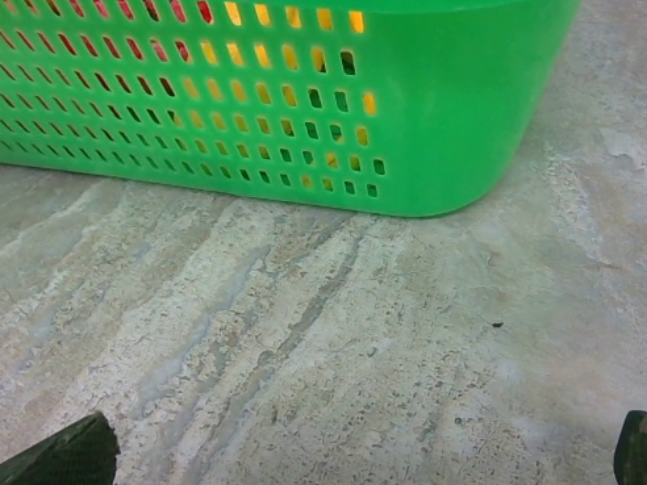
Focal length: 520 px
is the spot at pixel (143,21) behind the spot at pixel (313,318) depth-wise No.
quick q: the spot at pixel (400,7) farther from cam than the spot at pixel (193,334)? No.
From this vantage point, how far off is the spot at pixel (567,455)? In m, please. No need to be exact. 0.12m.
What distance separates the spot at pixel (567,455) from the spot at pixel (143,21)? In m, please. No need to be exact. 0.15m.
